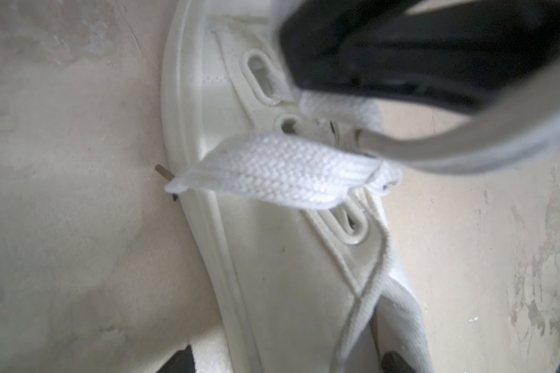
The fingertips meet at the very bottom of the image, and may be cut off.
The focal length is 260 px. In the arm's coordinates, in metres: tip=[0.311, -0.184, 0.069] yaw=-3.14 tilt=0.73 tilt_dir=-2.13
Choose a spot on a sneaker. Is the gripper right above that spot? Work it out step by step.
Sneaker: at (318, 304)
Spot straight below the gripper: (284, 367)
Offset right in the picture ≈ 0.002 m
Offset up in the picture ≈ 0.023 m
Picture right, in the arm's axes = (cos(yaw), sin(yaw)) = (cos(-3.14), sin(-3.14)) = (-1.000, -0.002)
Picture up, in the arm's axes = (-sin(yaw), cos(yaw)) = (0.002, -1.000)
Move = offset right × picture right + offset up × picture up = 0.002 × (-1.000, -0.002) + 0.023 × (0.002, -1.000) = (-0.002, -0.023) m
Goal = tip + move = (0.311, -0.184) + (-0.002, -0.023) = (0.309, -0.207) m
Length of the move = √((-0.002)² + (-0.023)²) = 0.023 m
Lined up (within 0.02 m)? 0.023 ≥ 0.02, so no
